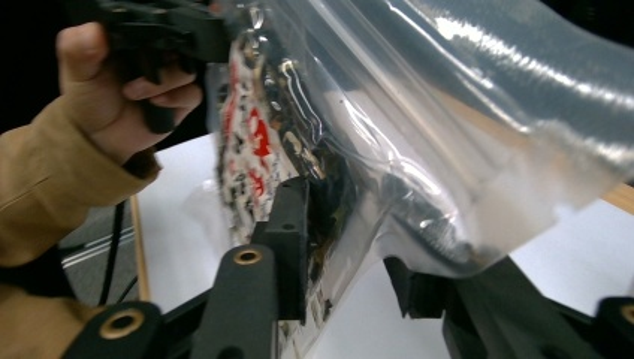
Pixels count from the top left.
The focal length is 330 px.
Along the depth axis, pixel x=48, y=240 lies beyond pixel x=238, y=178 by 14.5 cm.
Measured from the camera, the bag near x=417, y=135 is 7.3 cm away.
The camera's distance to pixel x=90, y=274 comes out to 120.8 cm.
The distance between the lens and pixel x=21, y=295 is 33.8 cm.
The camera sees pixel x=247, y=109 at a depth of 16.2 cm.
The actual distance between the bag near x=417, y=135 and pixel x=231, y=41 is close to 13.1 cm.
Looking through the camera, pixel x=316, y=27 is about 9.2 cm away.
